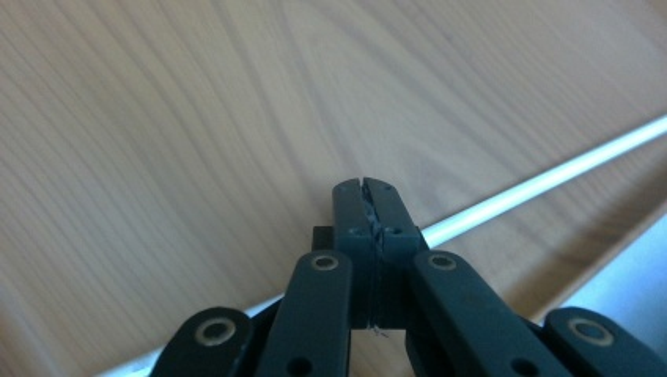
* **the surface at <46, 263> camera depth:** 0.112 m.
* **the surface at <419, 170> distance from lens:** 0.115 m.
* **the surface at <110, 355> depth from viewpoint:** 0.109 m.
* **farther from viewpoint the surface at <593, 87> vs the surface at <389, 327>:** The surface at <593, 87>.
